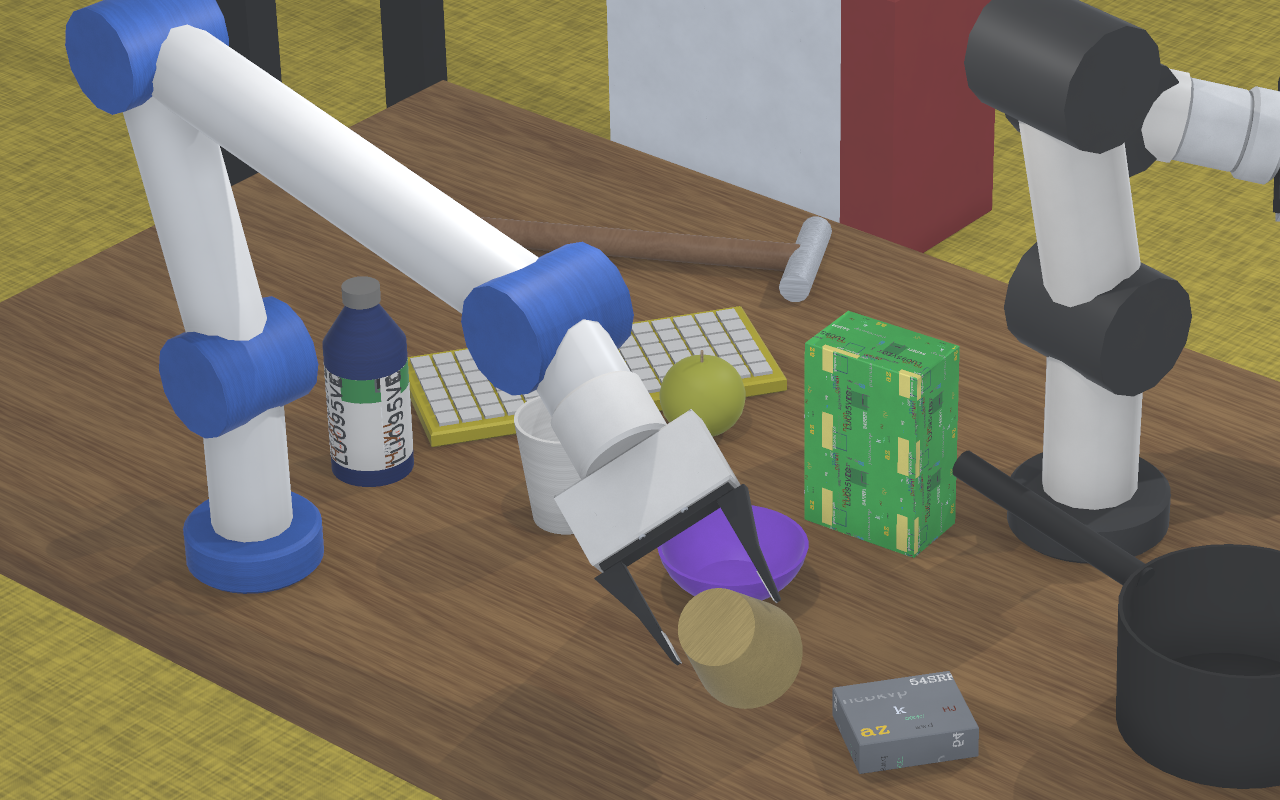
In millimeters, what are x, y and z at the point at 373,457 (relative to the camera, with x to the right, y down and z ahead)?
(-211, 46, 2933)

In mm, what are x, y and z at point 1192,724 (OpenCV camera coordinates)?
(382, 224, 2560)

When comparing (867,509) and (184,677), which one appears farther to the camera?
(184,677)

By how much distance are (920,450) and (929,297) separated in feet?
1.381

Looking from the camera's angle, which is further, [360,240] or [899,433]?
[899,433]

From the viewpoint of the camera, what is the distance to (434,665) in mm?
2729

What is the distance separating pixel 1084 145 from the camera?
2.617 m

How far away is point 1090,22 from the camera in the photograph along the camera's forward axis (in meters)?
2.601

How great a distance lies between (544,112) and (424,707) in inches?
102.61

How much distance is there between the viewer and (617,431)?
248.1cm

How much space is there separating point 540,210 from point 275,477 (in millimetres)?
627

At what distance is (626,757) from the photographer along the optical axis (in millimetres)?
2625

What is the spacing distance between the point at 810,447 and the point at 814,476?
0.083 ft

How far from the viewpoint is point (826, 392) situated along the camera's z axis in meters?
2.819

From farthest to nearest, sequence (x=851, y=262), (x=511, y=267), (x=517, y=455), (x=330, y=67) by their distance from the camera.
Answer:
(x=330, y=67) > (x=851, y=262) > (x=517, y=455) > (x=511, y=267)

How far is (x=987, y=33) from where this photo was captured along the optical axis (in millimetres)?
2640

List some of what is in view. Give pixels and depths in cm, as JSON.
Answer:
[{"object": "bowl", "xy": [727, 560], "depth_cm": 283.5}, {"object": "bottle", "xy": [367, 390], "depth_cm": 290.2}]

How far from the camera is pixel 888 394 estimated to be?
2782 millimetres
